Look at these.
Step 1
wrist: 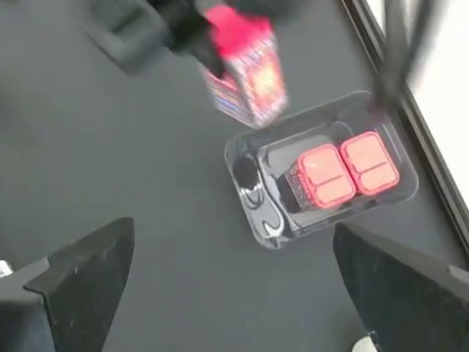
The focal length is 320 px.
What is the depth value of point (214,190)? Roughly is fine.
~17 inches
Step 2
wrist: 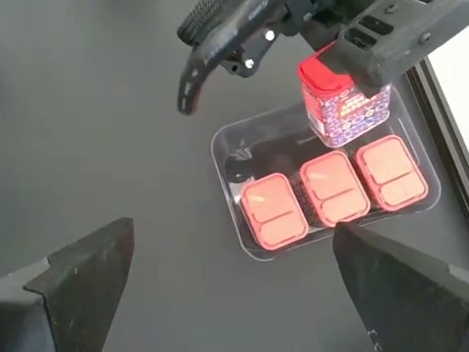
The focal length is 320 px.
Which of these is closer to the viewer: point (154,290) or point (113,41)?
point (154,290)
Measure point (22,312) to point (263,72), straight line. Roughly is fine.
~16 inches
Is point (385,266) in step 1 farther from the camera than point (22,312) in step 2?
yes
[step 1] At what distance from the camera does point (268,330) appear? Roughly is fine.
~16 inches
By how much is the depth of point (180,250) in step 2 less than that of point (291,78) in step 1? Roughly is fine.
4 inches
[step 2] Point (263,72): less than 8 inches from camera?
no
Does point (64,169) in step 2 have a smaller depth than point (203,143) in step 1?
yes
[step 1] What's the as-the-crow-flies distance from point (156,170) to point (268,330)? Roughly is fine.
~10 inches
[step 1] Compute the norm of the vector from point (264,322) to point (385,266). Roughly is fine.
~15 inches
